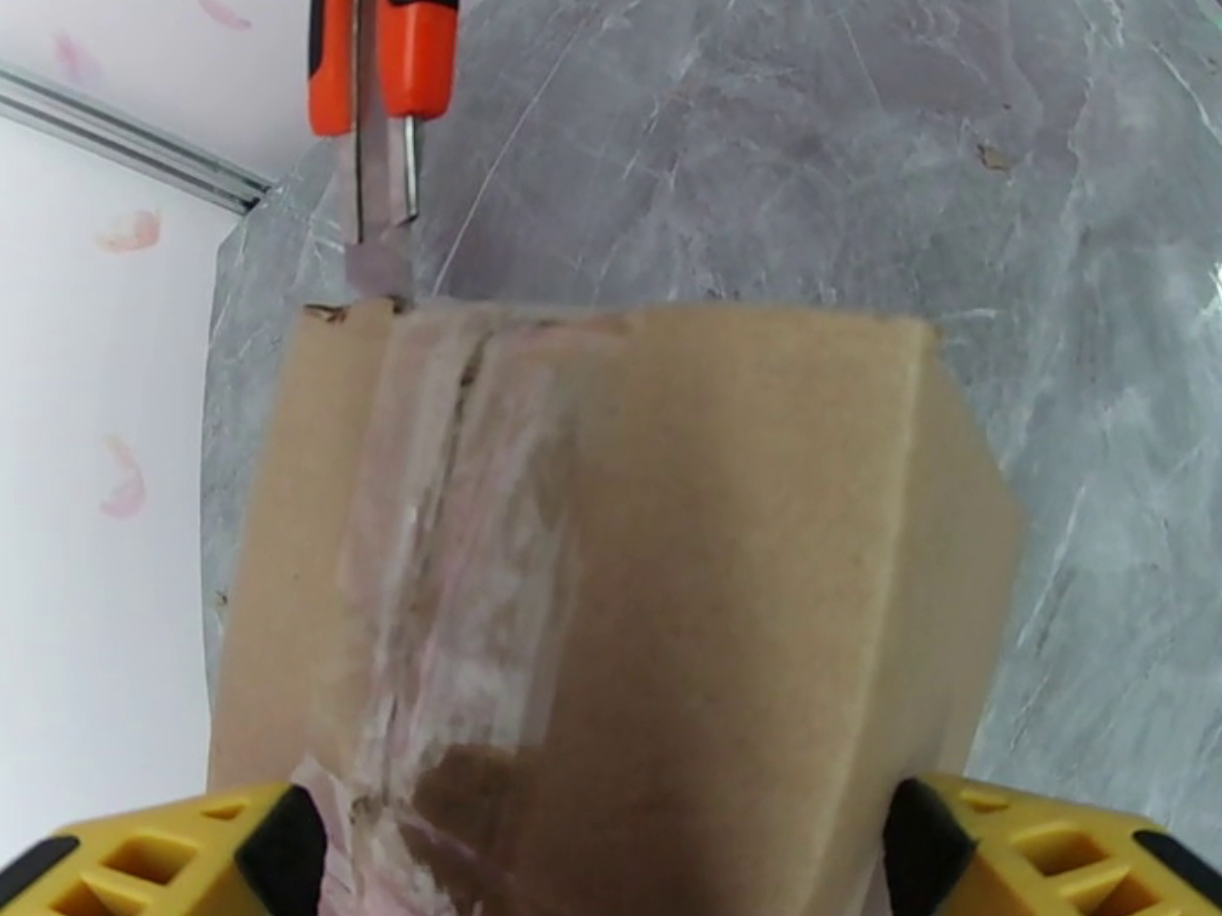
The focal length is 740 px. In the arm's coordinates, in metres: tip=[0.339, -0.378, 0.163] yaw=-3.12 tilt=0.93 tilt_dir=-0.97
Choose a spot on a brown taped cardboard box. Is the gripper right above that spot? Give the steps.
Brown taped cardboard box: at (796, 517)
Where the gripper would land: (626, 822)
Offset right in the picture ≈ 0.027 m
Offset up in the picture ≈ 0.038 m
Picture right, in the arm's axes = (cos(yaw), sin(yaw)) = (cos(-3.12), sin(-3.12)) = (-1.000, -0.022)
Picture up, in the arm's axes = (-sin(yaw), cos(yaw)) = (0.022, -1.000)
Move = offset right × picture right + offset up × picture up = 0.027 × (-1.000, -0.022) + 0.038 × (0.022, -1.000) = (-0.026, -0.039) m
Target = tip + move = (0.339, -0.378) + (-0.026, -0.039) = (0.313, -0.417) m
Distance to move = √((-0.026)² + (-0.039)²) = 0.047 m
Lined up (within 0.02 m)? 0.047 ≥ 0.02, so no
